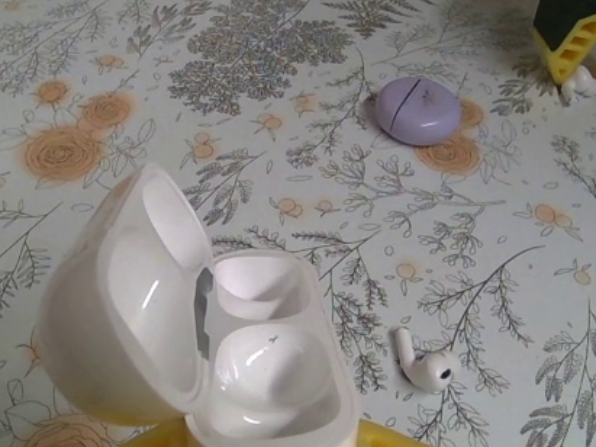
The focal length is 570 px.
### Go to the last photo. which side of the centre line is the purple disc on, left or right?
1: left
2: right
2

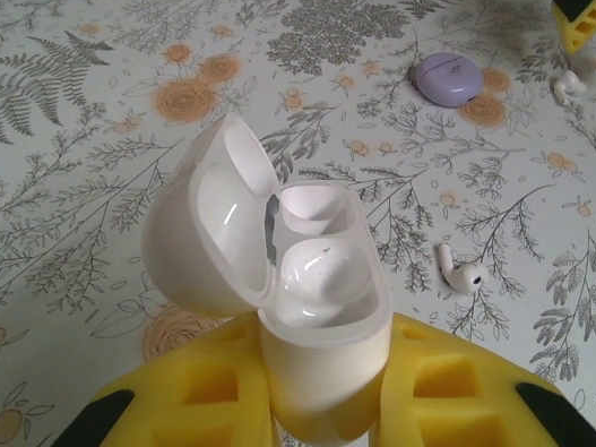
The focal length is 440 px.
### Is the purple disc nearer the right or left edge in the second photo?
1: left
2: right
2

